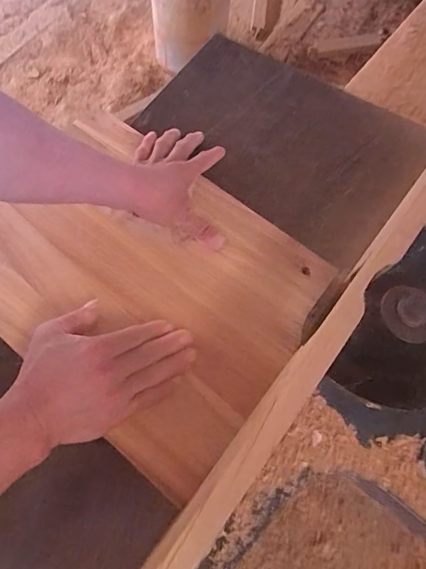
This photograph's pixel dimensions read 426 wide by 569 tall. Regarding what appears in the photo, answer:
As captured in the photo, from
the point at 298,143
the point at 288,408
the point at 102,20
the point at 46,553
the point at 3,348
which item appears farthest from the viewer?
the point at 102,20

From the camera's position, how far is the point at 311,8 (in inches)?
76.81

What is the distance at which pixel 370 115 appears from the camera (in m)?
0.625

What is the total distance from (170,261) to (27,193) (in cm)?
18.5

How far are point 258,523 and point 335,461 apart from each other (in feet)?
0.230

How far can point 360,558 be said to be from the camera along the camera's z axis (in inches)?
16.49

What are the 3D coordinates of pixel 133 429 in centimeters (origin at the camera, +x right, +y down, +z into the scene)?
(-7.6, 13.7, 42.2)

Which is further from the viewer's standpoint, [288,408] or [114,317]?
[114,317]

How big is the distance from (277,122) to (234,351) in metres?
0.342

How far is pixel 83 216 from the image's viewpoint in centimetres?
50.3

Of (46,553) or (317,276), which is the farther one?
(317,276)

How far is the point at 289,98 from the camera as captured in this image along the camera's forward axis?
0.626 meters

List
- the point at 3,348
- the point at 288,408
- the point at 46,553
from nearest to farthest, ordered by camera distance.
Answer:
the point at 288,408 → the point at 46,553 → the point at 3,348

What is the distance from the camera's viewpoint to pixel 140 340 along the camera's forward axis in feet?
1.397

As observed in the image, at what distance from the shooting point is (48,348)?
39.5 cm

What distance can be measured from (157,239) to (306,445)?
26.9cm

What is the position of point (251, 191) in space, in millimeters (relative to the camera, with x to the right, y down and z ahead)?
(49, -123, 574)

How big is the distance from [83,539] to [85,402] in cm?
13.7

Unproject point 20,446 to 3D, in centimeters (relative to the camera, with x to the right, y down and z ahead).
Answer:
(-16.3, 13.6, 36.8)

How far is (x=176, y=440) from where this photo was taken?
423mm

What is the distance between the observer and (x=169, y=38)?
159.6 cm

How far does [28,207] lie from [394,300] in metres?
0.400

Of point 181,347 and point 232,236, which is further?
point 232,236
